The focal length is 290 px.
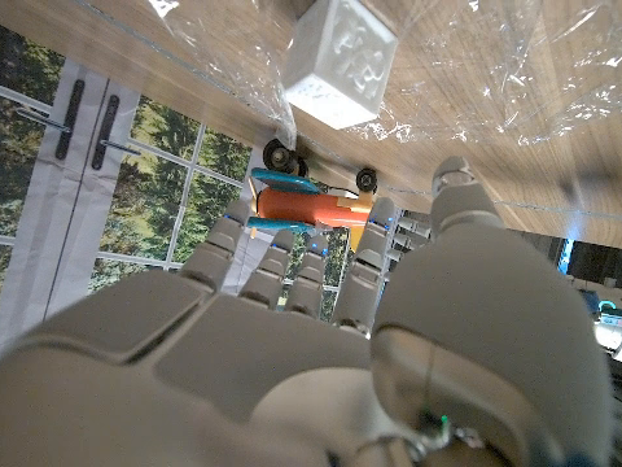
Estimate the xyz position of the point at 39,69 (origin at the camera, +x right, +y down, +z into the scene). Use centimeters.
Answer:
(-41.1, -23.1, 50.2)

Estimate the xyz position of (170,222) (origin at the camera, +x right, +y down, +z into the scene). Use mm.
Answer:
(-287, -20, 638)

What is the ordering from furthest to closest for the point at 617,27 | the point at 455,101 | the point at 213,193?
1. the point at 213,193
2. the point at 455,101
3. the point at 617,27

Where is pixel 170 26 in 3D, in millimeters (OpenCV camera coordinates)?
(-131, -181, 297)

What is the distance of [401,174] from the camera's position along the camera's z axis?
50.7 cm

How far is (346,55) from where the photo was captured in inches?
7.12

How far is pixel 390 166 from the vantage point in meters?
0.481

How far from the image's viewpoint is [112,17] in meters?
0.323

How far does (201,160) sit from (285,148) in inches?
8.58

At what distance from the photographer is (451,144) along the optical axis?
321mm

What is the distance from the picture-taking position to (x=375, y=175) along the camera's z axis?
1.780 ft

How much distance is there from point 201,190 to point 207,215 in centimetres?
5.5

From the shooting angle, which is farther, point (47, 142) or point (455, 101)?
point (47, 142)

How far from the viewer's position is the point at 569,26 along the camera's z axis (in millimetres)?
140

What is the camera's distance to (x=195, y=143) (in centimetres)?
64.7

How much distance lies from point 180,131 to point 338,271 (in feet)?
1.922

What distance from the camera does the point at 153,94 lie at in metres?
0.549

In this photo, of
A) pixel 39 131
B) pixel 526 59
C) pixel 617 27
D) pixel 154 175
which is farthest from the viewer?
pixel 154 175

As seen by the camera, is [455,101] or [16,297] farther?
[16,297]

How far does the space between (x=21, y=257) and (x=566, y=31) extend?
71.7 cm

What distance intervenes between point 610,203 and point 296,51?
0.406 metres

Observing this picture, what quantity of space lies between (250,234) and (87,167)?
12.80 inches

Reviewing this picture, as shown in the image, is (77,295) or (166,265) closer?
(77,295)
